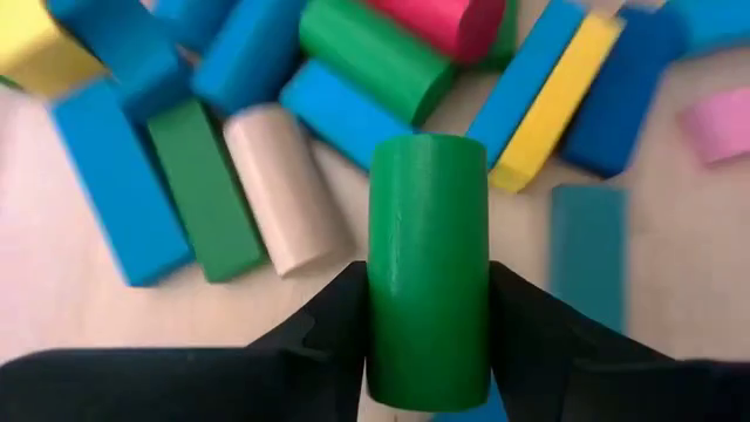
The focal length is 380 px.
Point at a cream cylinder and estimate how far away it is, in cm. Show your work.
Pixel: (281, 188)
Edges: (250, 204), (323, 175)
Size in the image = sqrt((323 - 250)^2 + (204 - 175)^2) = 79 px
True size ≈ 2.9 cm
Distance from the camera = focal length * true size / size in the image = 380 * 2.9 / 79 = 13.9 cm
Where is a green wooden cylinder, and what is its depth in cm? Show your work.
Pixel: (428, 270)
Edges: (367, 273), (489, 272)
Size in the image = sqrt((489 - 367)^2 + (273 - 272)^2) = 122 px
True size ≈ 2.9 cm
Distance from the camera = focal length * true size / size in the image = 380 * 2.9 / 122 = 9.0 cm
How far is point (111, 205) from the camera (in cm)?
15.2
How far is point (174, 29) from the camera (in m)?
0.155
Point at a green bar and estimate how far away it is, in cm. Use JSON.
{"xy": [205, 188], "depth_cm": 15.1}
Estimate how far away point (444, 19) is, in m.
0.133
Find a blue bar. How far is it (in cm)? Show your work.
Pixel: (117, 182)
Edges: (89, 199), (155, 169)
Size in the image = sqrt((155 - 89)^2 + (199 - 169)^2) = 72 px
True size ≈ 2.9 cm
Distance from the camera = focal length * true size / size in the image = 380 * 2.9 / 72 = 15.3 cm
